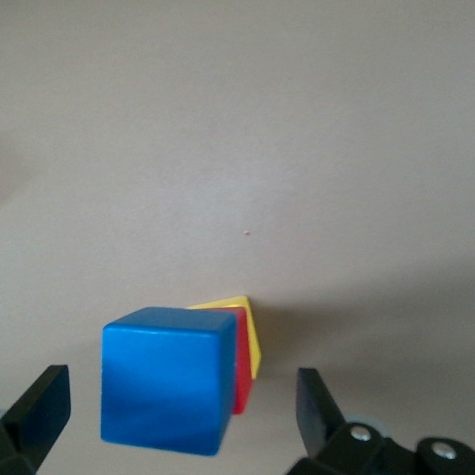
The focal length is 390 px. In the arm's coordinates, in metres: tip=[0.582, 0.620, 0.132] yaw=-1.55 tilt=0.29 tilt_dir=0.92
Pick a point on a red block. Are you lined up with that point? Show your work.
Red block: pixel (241, 360)
Going straight down, the gripper lands at: (188, 377)
Error right in the picture ≈ 0.017 m
Error up in the picture ≈ -0.001 m
Picture right, in the arm's axes = (cos(yaw), sin(yaw)) = (cos(-1.55), sin(-1.55)) = (0.021, -1.000)
Picture up, in the arm's axes = (-sin(yaw), cos(yaw)) = (1.000, 0.021)
Move = error right × picture right + error up × picture up = 0.017 × (0.021, -1.000) + (-0.001) × (1.000, 0.021) = (-0.001, -0.017) m
Target = tip + move = (0.582, 0.620) + (-0.001, -0.017) = (0.581, 0.603) m
Length of the move = √((-0.001)² + (-0.017)²) = 0.017 m
Lined up (within 0.02 m)? 0.017 < 0.02, so yes
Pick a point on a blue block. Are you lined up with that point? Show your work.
Blue block: pixel (166, 379)
Going straight down, the gripper lands at: (188, 377)
Error right in the picture ≈ -0.004 m
Error up in the picture ≈ 0.003 m
Picture right, in the arm's axes = (cos(yaw), sin(yaw)) = (cos(-1.55), sin(-1.55)) = (0.021, -1.000)
Picture up, in the arm's axes = (-sin(yaw), cos(yaw)) = (1.000, 0.021)
Move = error right × picture right + error up × picture up = -0.004 × (0.021, -1.000) + 0.003 × (1.000, 0.021) = (0.003, 0.004) m
Target = tip + move = (0.582, 0.620) + (0.003, 0.004) = (0.585, 0.624) m
Length of the move = √(0.003² + 0.004²) = 0.005 m
Lined up (within 0.02 m)? 0.005 < 0.02, so yes
